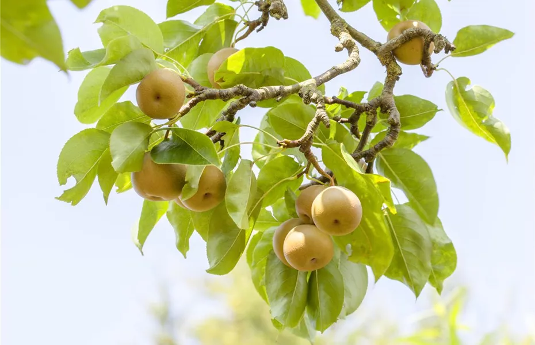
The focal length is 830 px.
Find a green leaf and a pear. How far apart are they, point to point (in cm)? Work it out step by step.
Green leaf: at (372, 203), depth ≈ 111.1 cm
Pear: at (337, 211), depth ≈ 105.3 cm
Difference in the image plane ≈ 5.2 cm
Depth difference = 111.1 - 105.3 = 5.8 cm
Total distance = sqrt(difference in the image plane^2 + depth difference^2) = sqrt(5.2^2 + 5.8^2) = 7.8 cm
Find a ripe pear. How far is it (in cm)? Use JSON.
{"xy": [159, 180], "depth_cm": 104.0}
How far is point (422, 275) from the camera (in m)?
1.232
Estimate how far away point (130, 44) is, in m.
1.019
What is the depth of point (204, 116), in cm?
125.0
